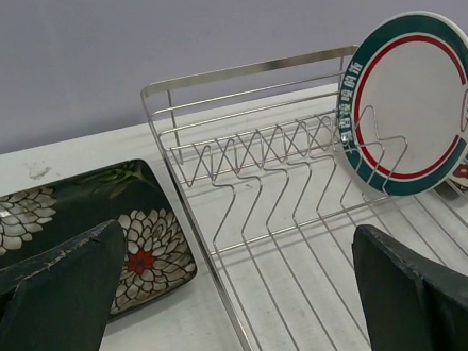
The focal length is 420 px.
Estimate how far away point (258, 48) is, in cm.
60.8
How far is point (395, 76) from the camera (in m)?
0.479
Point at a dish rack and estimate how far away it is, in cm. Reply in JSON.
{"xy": [274, 198], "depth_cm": 51.4}
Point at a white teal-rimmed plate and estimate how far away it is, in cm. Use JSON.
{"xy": [410, 97], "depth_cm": 46.4}
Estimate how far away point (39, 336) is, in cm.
9.3
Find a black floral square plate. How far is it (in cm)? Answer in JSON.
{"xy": [29, 221], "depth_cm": 46.0}
